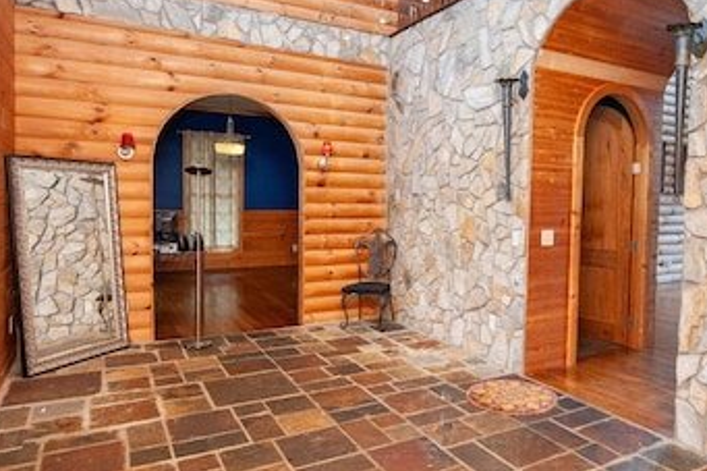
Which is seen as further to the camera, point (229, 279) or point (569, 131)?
point (229, 279)

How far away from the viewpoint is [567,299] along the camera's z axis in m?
4.18

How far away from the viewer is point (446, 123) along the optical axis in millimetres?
5010

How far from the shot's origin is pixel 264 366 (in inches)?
180

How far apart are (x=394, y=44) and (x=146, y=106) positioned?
2684 millimetres

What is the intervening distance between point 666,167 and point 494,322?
4898mm

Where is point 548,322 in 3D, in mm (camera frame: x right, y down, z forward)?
(1595, 700, 4130)

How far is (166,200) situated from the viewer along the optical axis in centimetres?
994

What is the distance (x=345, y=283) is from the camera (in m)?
6.15

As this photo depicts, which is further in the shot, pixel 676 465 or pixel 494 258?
pixel 494 258

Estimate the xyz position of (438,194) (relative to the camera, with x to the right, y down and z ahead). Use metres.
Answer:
(0.87, -0.42, 5.17)

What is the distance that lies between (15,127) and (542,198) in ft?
14.3

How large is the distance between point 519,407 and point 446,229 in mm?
1998

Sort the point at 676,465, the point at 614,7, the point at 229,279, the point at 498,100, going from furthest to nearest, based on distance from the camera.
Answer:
the point at 229,279, the point at 498,100, the point at 614,7, the point at 676,465

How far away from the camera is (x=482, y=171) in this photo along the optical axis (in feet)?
14.7

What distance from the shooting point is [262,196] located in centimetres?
1033

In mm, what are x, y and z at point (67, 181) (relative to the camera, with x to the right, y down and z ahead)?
(-2343, -470, 4955)

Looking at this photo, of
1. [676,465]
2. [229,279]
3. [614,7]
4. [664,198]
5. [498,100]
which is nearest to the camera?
[676,465]

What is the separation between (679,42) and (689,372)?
181cm

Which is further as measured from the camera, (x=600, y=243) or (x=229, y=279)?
(x=229, y=279)

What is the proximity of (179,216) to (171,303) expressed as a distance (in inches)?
115

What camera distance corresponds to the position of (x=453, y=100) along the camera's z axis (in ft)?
16.1

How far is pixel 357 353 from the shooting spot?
482cm
